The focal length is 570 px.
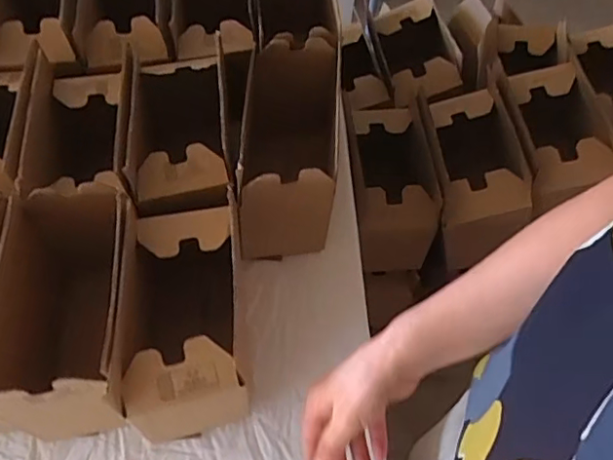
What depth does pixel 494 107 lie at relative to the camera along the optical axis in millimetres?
882

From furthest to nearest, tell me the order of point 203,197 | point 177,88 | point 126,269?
point 177,88
point 203,197
point 126,269

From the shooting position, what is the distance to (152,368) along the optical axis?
0.496 metres

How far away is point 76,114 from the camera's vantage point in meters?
0.681

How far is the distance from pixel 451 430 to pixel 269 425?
194 millimetres

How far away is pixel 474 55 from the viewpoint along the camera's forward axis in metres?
1.549

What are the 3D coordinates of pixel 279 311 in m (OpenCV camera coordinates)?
(-0.033, 0.096, 0.687)

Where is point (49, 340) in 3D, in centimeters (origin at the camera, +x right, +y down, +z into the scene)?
(-28.8, 12.3, 64.8)

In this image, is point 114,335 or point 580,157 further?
point 580,157

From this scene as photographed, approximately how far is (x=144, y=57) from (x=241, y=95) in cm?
13.3

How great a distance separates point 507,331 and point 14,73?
62.1 centimetres

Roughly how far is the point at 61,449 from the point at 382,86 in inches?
28.82

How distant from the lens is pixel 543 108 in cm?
89.3

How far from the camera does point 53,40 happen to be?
0.702m

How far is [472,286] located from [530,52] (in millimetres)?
807

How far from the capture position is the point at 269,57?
2.238 ft

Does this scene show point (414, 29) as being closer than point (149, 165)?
No

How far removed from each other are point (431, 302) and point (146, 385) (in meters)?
0.251

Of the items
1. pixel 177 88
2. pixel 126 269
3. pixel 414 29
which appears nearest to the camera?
pixel 126 269

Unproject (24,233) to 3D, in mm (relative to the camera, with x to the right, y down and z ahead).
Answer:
(-279, 3, 568)

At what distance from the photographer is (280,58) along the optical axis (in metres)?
0.687

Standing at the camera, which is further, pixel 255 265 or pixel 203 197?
pixel 255 265

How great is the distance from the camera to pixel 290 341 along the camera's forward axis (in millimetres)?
681
